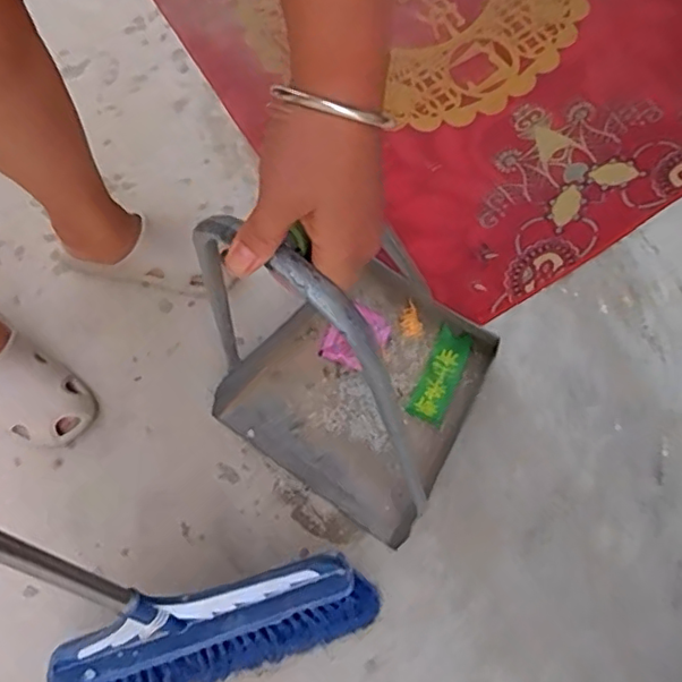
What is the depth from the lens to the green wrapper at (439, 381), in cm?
90.6
